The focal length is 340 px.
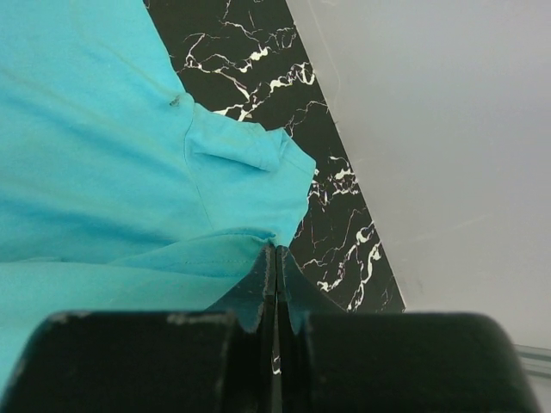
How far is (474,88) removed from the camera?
12.82 inches

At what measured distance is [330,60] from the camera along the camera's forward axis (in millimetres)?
392

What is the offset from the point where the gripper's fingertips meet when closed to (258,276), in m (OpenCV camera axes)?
(-0.005, 0.001, -0.044)

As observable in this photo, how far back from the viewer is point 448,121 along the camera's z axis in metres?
0.355

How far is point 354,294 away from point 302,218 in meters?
0.138

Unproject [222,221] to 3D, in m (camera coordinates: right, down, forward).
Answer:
(-0.047, 0.009, 0.281)

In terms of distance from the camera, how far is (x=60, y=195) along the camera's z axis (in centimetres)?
19.8

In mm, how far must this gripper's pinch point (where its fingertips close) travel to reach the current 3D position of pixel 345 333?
117

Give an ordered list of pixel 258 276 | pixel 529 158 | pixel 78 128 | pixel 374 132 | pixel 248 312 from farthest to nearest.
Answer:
pixel 374 132 → pixel 529 158 → pixel 78 128 → pixel 258 276 → pixel 248 312

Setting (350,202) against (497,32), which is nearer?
(497,32)

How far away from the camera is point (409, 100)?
367 millimetres

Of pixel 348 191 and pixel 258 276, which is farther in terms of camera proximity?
pixel 348 191

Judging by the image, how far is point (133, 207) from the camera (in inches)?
8.97

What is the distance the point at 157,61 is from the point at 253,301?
233 millimetres

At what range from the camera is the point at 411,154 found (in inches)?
15.65

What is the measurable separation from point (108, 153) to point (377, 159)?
313 millimetres

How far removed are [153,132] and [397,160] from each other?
289mm

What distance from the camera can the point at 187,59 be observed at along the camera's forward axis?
0.276 metres

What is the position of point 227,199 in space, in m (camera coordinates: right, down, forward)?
(-0.044, -0.009, 0.288)

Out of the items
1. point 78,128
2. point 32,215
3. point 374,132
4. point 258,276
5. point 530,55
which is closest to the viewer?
point 258,276

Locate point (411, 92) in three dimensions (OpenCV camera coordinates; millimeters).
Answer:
(144, -127, 362)

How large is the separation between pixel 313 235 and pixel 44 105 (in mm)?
266

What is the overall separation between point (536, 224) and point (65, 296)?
1.423ft

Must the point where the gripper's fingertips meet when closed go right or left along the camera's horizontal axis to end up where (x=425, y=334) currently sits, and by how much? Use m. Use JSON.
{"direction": "right", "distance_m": 0.016}

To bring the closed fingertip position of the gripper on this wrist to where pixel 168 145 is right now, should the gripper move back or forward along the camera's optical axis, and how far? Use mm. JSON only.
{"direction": "forward", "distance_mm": 101}

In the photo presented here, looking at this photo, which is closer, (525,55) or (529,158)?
(525,55)

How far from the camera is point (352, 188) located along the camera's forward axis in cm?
44.6
